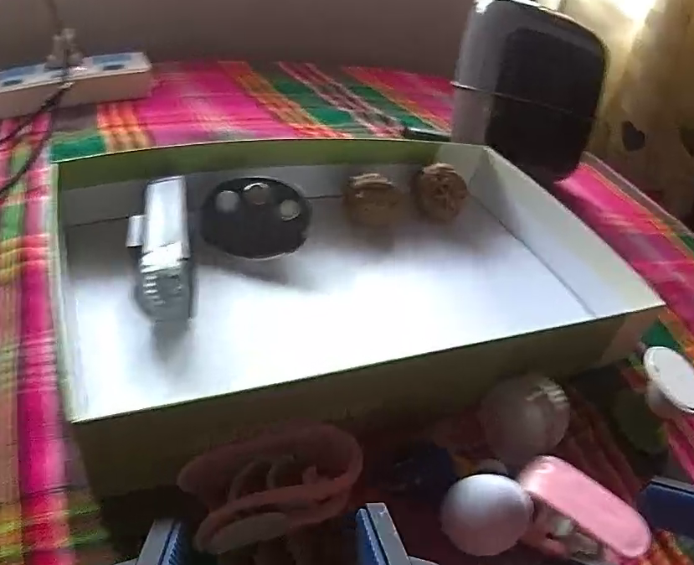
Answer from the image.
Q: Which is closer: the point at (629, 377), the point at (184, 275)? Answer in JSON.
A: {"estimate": "point at (184, 275)"}
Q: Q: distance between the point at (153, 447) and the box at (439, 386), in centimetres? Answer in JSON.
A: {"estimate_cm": 8.6}
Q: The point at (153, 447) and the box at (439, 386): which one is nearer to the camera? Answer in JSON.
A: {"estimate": "point at (153, 447)"}
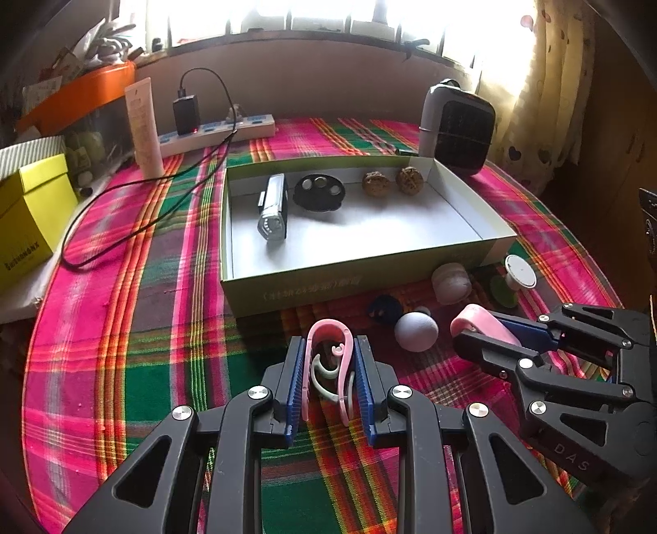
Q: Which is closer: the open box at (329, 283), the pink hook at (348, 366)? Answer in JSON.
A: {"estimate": "pink hook"}
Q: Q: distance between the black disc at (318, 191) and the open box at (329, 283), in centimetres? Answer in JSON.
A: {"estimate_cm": 10.7}
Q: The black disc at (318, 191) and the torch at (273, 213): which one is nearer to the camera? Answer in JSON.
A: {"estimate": "torch"}
